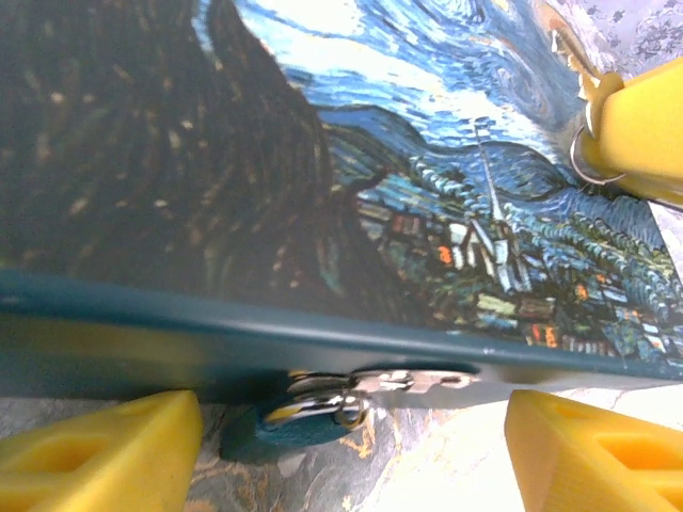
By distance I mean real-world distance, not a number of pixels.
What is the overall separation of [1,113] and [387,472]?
12.5 cm

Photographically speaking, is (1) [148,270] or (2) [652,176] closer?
(1) [148,270]

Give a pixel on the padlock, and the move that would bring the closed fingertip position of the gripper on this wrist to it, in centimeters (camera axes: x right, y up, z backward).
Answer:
[310, 408], offset (-0.8, 0.6, 1.2)

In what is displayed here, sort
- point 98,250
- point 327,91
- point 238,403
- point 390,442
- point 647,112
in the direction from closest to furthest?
point 98,250 → point 327,91 → point 647,112 → point 238,403 → point 390,442

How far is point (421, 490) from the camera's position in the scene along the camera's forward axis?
129mm

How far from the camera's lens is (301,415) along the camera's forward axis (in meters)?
0.083

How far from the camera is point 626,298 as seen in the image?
91 millimetres

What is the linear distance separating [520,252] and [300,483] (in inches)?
3.28

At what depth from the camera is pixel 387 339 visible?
0.174ft

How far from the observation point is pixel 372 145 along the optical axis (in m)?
0.063

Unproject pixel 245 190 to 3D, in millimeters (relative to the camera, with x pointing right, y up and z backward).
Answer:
(-12, 8, -49)

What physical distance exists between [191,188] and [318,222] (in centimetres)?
1.6

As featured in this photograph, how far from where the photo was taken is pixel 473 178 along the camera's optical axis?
0.246 feet

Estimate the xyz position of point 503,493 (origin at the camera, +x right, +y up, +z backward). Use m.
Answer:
(0.055, -0.083, -0.145)

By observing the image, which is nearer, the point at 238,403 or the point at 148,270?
the point at 148,270

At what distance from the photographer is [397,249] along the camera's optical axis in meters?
0.059

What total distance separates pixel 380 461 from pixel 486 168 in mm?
93

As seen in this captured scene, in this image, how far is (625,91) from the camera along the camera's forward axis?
8.7cm
